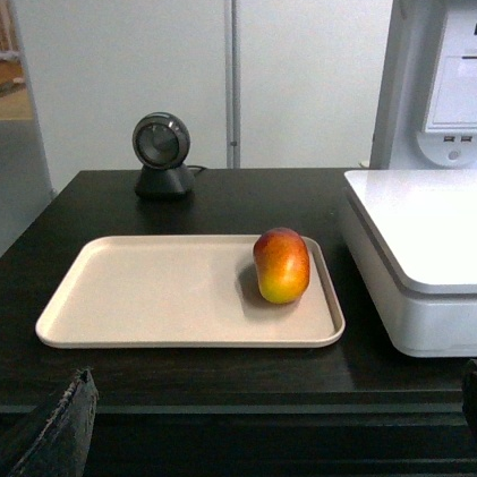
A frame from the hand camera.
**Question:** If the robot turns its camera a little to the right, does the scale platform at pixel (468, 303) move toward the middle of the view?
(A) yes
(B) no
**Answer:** A

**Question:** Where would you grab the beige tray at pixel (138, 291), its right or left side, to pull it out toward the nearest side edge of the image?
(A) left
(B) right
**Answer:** A

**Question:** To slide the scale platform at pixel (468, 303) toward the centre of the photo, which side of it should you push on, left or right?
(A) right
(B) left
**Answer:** A

